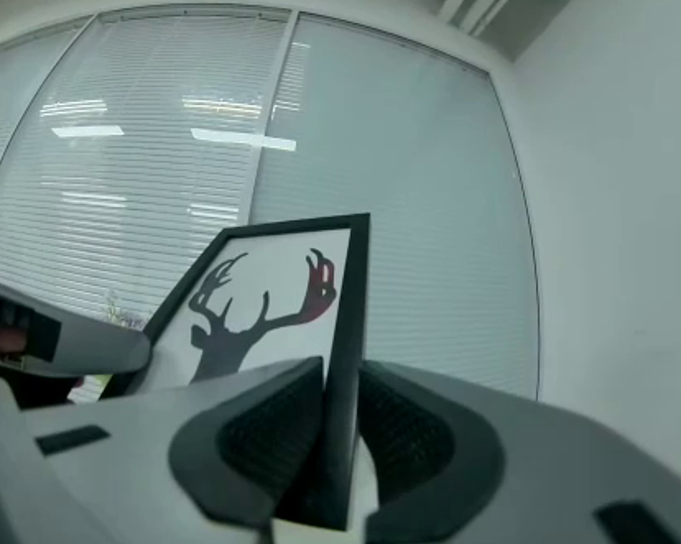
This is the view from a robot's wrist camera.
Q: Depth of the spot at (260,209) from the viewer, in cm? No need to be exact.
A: I'd estimate 64 centimetres.
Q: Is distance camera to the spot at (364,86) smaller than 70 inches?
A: Yes
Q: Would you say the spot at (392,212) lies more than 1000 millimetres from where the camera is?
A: No
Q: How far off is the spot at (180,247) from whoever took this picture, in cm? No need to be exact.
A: Roughly 58 centimetres from the viewpoint.
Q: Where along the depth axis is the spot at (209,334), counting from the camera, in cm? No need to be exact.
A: Looks like 15 centimetres.
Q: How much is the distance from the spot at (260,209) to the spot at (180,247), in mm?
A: Looks like 233 millimetres.
